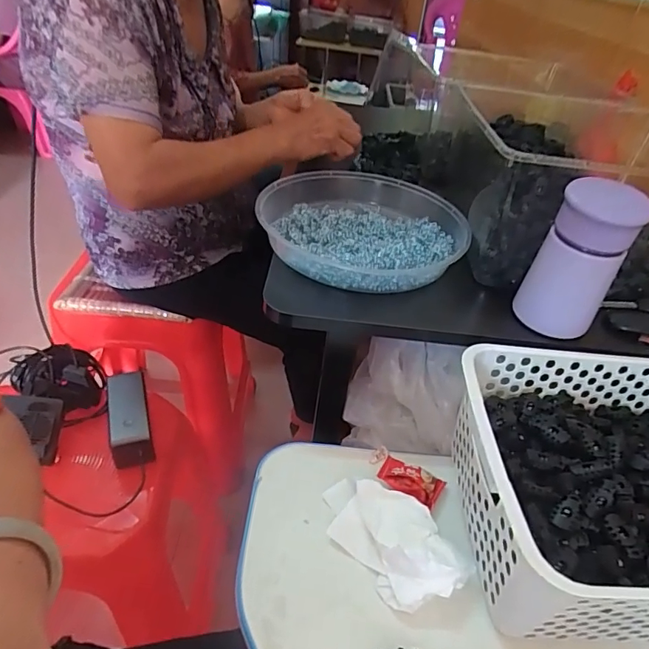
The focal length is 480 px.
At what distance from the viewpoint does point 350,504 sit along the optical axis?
15.38 inches

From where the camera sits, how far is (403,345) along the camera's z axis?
19.83 inches

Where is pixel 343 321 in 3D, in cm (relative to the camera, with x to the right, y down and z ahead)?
(1.8, -0.2, 44.2)

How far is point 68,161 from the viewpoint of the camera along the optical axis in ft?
2.474

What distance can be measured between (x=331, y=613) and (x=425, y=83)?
6.603 feet

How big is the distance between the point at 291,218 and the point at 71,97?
1.047ft

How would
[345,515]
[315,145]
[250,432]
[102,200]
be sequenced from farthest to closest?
[250,432] > [102,200] > [315,145] > [345,515]

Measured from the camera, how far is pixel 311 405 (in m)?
0.968

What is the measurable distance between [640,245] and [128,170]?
0.632 meters

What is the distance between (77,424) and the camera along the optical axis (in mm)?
674

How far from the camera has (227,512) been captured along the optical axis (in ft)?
3.443

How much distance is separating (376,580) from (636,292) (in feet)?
1.357

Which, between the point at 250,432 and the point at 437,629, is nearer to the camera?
the point at 437,629

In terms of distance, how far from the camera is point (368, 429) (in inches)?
19.89

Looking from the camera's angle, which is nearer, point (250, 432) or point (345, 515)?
point (345, 515)

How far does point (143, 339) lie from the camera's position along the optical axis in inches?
35.78

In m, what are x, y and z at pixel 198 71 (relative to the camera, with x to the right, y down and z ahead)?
(-0.194, -0.390, 0.759)

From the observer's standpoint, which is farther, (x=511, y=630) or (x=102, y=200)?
(x=102, y=200)

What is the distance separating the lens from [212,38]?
820 millimetres

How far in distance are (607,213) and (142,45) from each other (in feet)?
1.952

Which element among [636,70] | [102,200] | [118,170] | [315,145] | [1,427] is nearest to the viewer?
[1,427]

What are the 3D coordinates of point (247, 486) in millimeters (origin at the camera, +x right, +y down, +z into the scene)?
(-177, 377, 1099)

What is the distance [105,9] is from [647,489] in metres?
0.761
